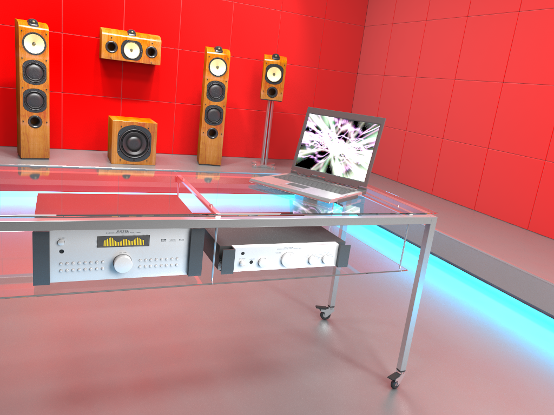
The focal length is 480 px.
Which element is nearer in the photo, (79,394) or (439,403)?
(79,394)

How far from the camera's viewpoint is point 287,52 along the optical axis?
495 cm

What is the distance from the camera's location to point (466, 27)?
392 cm

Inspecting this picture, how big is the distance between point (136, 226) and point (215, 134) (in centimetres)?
319

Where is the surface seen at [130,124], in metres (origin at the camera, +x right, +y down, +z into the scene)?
(-1.20, -0.68, 3.94)

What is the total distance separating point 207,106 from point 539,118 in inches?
103

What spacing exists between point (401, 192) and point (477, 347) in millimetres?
2200

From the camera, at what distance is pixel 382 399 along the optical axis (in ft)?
5.67

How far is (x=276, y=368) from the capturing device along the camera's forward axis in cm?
184

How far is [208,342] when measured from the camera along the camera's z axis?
196 cm

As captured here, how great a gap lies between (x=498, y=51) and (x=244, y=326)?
2.92 m

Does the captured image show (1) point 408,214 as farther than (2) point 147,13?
No

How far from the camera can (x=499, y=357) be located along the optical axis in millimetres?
2113

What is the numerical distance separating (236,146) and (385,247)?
7.13ft

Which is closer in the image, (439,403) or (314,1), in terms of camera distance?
(439,403)

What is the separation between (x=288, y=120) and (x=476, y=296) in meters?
2.98

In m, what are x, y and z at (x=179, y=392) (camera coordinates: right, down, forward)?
(-0.33, 0.63, 1.64)

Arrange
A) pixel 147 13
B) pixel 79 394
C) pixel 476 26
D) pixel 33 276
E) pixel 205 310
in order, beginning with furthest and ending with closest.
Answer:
pixel 147 13 > pixel 476 26 > pixel 205 310 > pixel 79 394 > pixel 33 276

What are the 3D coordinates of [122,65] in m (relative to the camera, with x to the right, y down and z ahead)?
(-1.40, -1.29, 4.36)

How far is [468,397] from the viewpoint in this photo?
180cm

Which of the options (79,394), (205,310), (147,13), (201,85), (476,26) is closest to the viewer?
(79,394)

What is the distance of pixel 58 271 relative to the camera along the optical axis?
1.23m

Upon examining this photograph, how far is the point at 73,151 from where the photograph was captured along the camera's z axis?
14.2 feet
